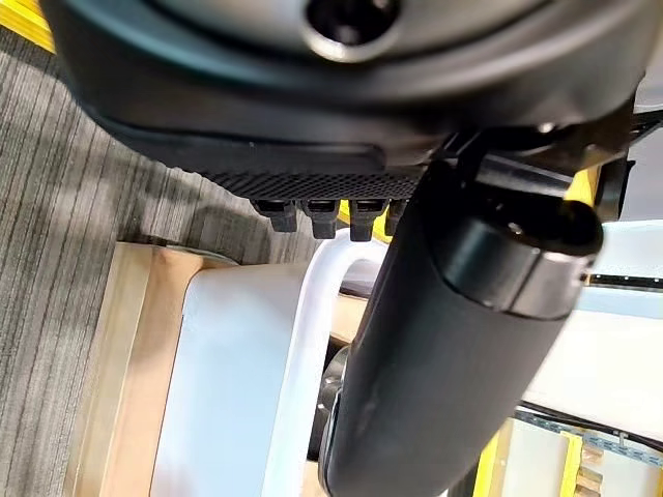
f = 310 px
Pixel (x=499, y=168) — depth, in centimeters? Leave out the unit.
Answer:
6.3
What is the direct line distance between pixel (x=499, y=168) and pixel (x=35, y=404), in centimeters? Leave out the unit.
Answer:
67.8
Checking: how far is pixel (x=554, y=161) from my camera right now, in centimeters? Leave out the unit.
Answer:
6.1
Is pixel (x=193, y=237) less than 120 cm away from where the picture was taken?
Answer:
Yes
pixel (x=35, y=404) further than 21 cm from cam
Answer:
Yes
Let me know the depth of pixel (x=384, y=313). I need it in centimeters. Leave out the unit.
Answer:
8.3
